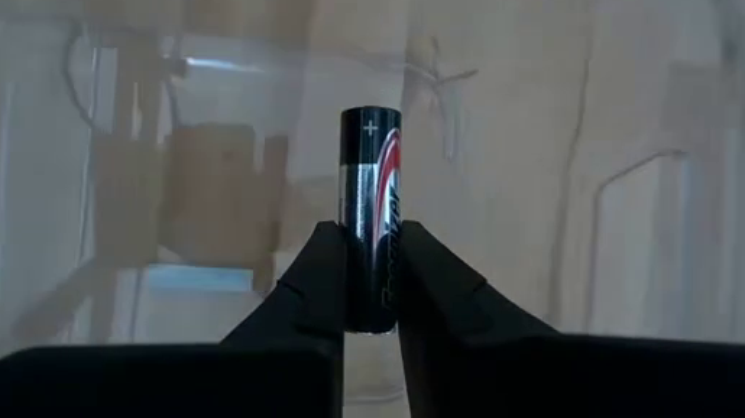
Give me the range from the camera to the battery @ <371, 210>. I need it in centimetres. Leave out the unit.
9.3
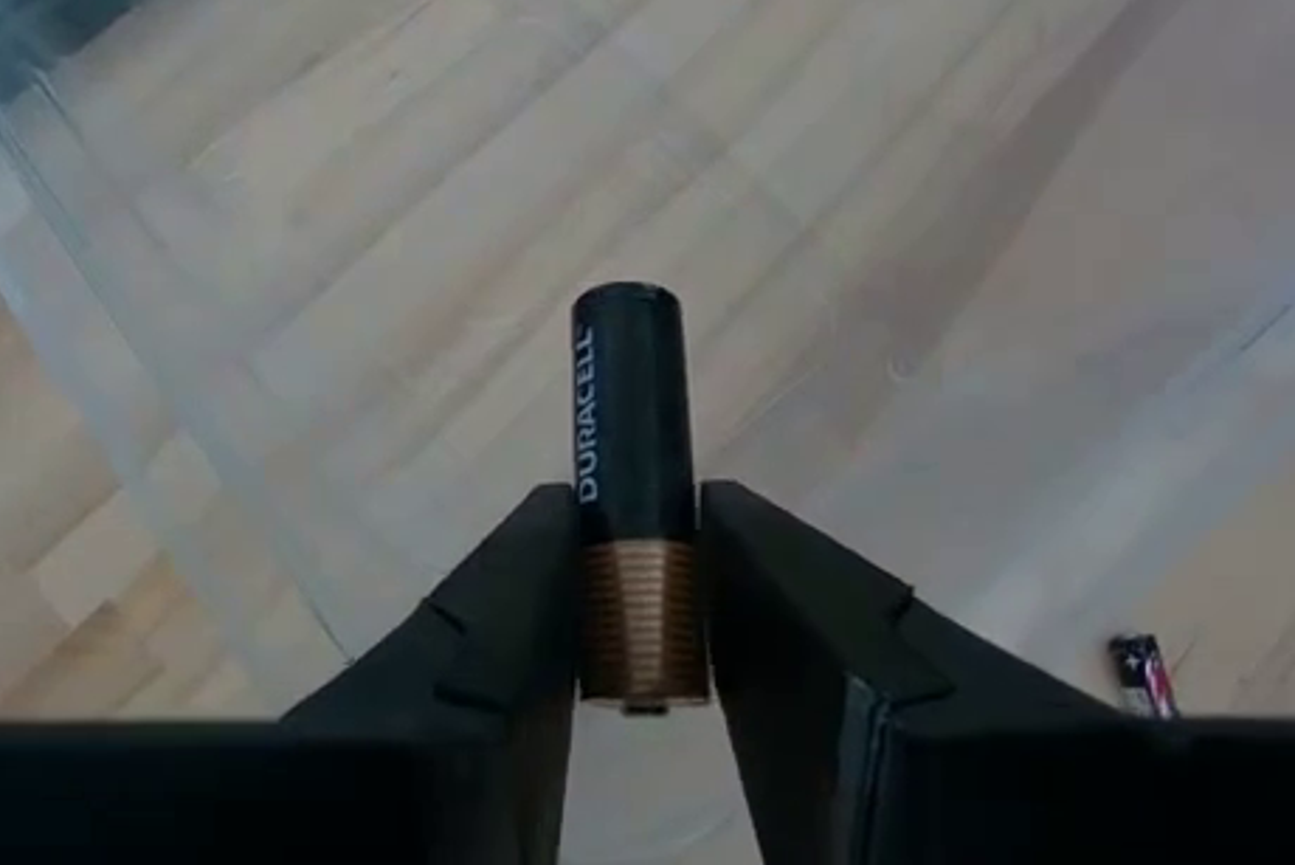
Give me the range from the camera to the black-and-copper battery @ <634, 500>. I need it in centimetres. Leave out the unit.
9.9
